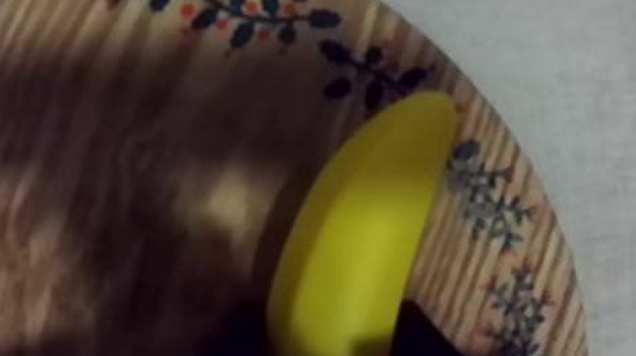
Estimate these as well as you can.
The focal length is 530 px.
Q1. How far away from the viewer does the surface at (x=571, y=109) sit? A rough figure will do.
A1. It's 21 centimeters away.

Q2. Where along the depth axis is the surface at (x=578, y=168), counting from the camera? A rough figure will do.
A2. The camera is 21 centimeters from the surface at (x=578, y=168).

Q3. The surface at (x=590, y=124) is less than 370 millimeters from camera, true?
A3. yes

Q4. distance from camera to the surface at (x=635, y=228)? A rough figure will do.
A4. I'd say 21 centimeters.

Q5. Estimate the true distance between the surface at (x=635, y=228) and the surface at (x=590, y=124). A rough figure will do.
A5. approx 5 centimeters

